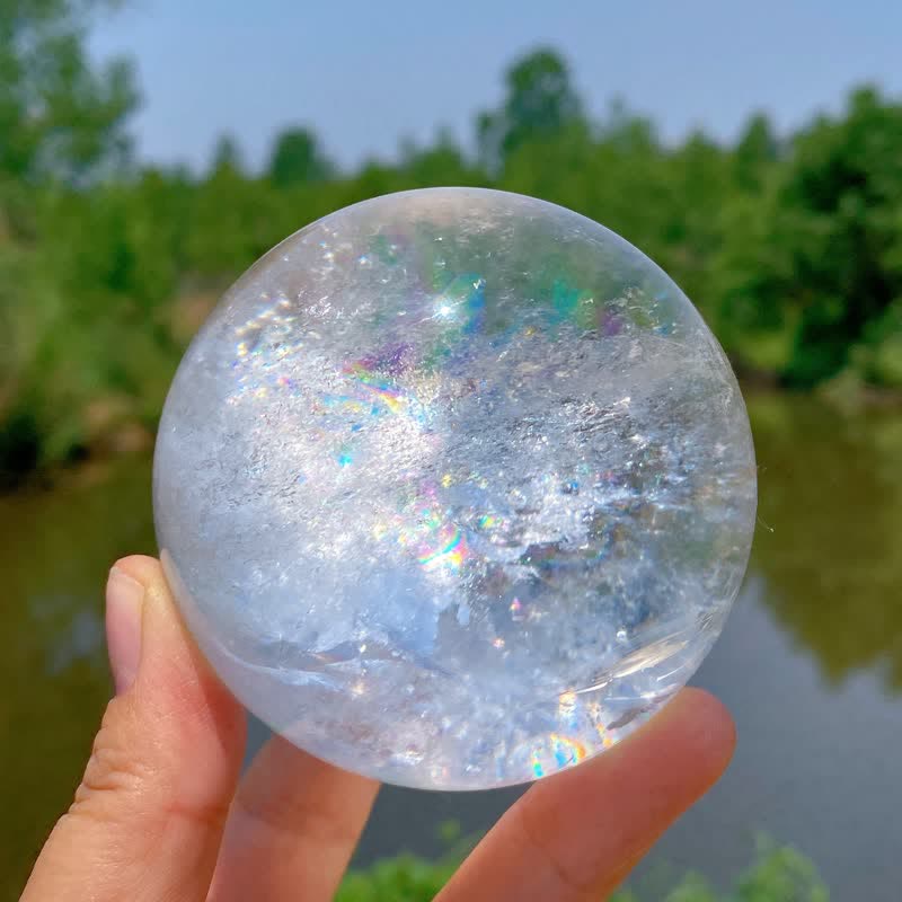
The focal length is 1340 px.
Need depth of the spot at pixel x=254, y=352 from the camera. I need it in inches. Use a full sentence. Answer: The spot at pixel x=254, y=352 is at a depth of 6.4 in.
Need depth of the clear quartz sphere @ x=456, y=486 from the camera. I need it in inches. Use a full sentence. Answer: The clear quartz sphere @ x=456, y=486 is at a depth of 6.0 in.
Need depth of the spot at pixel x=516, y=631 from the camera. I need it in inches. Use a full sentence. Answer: The spot at pixel x=516, y=631 is at a depth of 6.1 in.
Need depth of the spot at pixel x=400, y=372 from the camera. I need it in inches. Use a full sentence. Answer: The spot at pixel x=400, y=372 is at a depth of 6.1 in.
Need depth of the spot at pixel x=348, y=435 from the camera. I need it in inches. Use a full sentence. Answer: The spot at pixel x=348, y=435 is at a depth of 6.1 in.
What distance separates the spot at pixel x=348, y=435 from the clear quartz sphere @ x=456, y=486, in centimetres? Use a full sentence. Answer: A string stretched from the spot at pixel x=348, y=435 to the clear quartz sphere @ x=456, y=486 would measure 1.4 cm.
